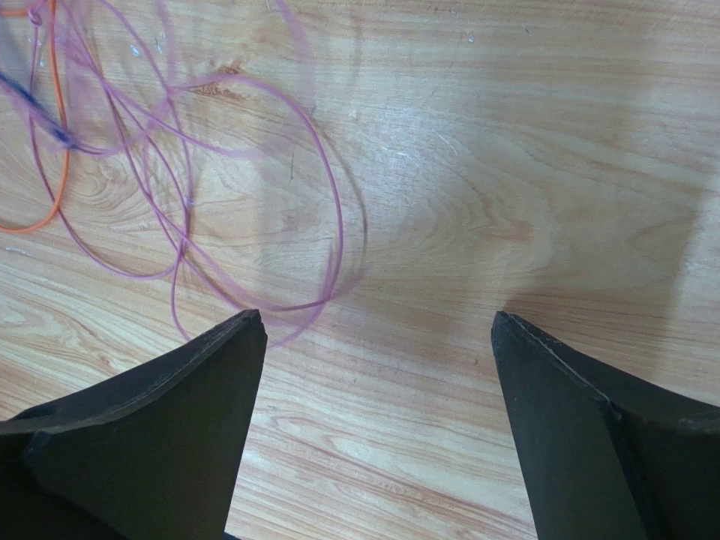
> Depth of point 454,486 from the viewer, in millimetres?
The estimated depth of point 454,486 from the camera is 175 millimetres.
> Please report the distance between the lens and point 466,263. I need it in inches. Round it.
From the viewpoint of this photo, point 466,263 is 6 inches away.
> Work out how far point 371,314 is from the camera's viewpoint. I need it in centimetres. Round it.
Point 371,314 sits 17 centimetres from the camera.
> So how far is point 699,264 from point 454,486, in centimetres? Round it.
Measured point to point, point 699,264 and point 454,486 are 11 centimetres apart.
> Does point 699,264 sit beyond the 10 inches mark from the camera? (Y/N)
N
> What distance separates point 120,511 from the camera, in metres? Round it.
From the lens, point 120,511 is about 0.07 metres away.
